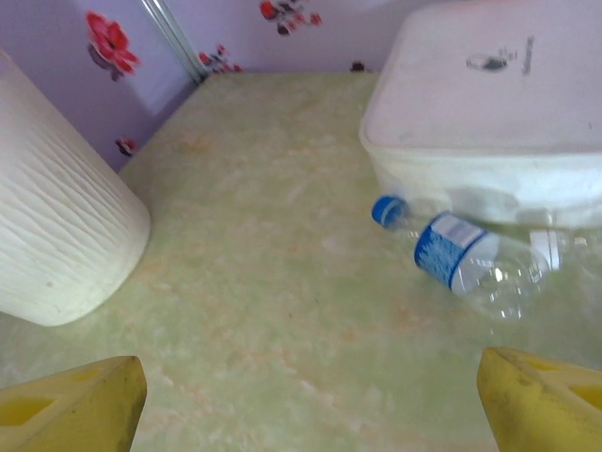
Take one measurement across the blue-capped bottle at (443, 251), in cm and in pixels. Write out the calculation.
Real size ~ 14.9 cm
Opposite edges: (384, 227), (538, 291)
Apparent size = sqrt((538 - 384)**2 + (291 - 227)**2) = 167 px
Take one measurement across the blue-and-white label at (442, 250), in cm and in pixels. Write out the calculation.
Real size ~ 5.2 cm
Opposite edges: (428, 272), (464, 219)
Apparent size = sqrt((464 - 428)**2 + (272 - 219)**2) = 64 px
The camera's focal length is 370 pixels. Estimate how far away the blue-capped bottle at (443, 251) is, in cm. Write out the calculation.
Distance = focal length * real size / apparent size = 370 * 14.9 / 167 = 33.0 cm
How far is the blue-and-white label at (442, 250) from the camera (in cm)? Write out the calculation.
Distance = focal length * real size / apparent size = 370 * 5.2 / 64 = 30.1 cm
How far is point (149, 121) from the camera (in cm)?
78.1
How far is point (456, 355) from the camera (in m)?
0.29
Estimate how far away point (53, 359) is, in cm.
44.9
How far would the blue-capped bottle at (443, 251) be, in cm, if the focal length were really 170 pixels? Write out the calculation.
Distance = focal length * real size / apparent size = 170 * 14.9 / 167 = 15.2 cm
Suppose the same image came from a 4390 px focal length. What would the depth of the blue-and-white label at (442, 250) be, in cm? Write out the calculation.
Distance = focal length * real size / apparent size = 4390 * 5.2 / 64 = 356.7 cm
